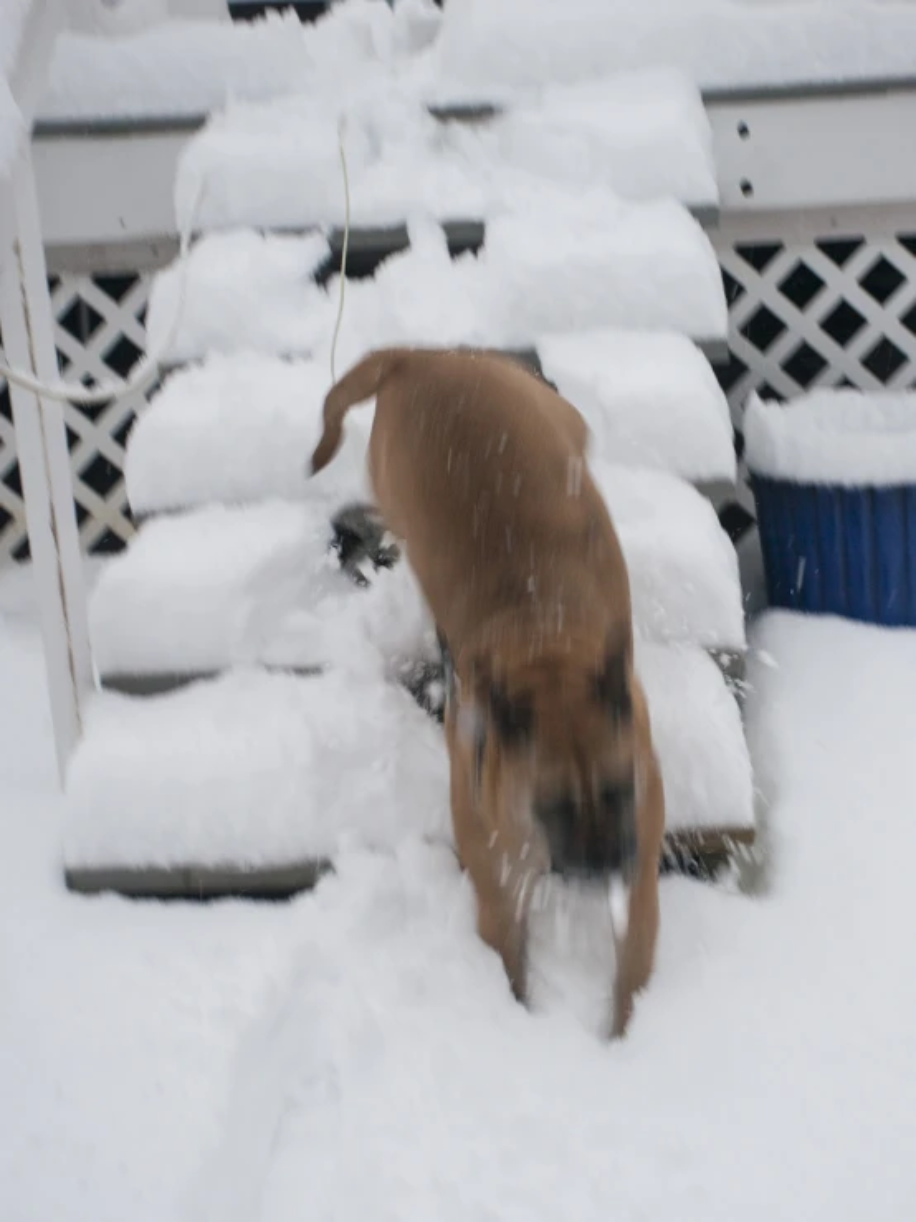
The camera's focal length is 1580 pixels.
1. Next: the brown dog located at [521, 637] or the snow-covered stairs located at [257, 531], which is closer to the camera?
The brown dog.
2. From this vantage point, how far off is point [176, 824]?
247.5 cm.
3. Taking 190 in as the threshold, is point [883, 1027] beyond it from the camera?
Nope.
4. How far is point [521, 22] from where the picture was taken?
345.6 cm.
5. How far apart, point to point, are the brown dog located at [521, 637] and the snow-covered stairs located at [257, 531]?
70.2 cm.
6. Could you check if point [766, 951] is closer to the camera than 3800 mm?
Yep.
